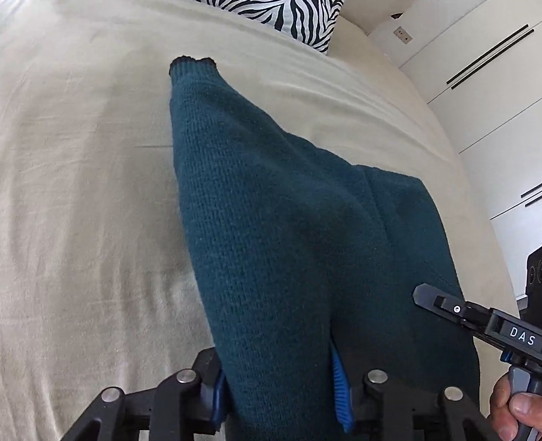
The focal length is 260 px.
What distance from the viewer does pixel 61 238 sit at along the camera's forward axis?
0.095m

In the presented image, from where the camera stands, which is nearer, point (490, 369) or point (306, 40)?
point (490, 369)

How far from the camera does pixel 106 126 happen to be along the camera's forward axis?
0.445 ft

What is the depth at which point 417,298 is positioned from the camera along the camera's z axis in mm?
168

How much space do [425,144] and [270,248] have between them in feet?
1.857

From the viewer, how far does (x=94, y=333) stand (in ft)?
0.283

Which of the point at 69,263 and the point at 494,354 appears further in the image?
the point at 494,354

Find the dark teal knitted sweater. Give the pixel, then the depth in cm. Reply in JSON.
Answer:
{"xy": [279, 240], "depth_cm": 9.2}

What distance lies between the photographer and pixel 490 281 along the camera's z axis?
15.49 inches

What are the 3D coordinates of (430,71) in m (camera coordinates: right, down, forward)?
(1.138, -1.154, 1.439)

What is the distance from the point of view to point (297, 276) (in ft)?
0.292

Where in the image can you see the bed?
[43, 218]

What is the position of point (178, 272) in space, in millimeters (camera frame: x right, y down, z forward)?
(-45, 24, 119)

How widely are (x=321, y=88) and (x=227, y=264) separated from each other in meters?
0.334

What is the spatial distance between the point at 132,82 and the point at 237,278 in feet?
0.596

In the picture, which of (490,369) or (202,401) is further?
(490,369)

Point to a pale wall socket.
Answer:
(402, 34)

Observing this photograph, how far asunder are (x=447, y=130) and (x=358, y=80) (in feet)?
4.407

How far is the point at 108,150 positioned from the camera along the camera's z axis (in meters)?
0.129

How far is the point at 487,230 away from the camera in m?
0.542
